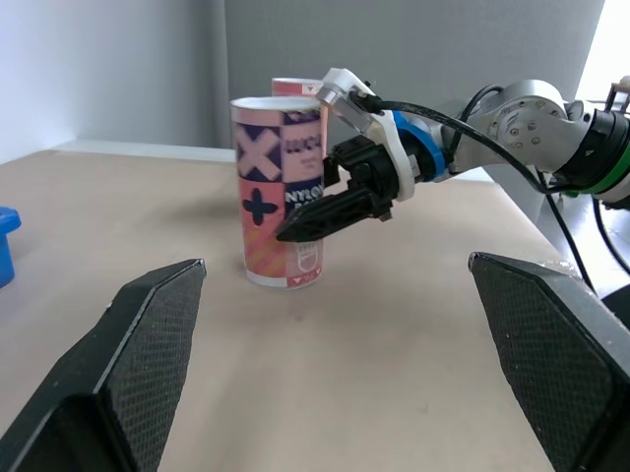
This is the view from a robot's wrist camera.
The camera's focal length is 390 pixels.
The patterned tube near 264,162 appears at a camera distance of 294 millimetres.
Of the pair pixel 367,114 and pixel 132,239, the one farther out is pixel 132,239.
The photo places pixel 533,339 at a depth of 74 millimetres.
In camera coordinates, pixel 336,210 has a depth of 310 millimetres.
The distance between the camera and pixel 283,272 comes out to 328 millimetres.
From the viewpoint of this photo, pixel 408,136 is 324 millimetres away.
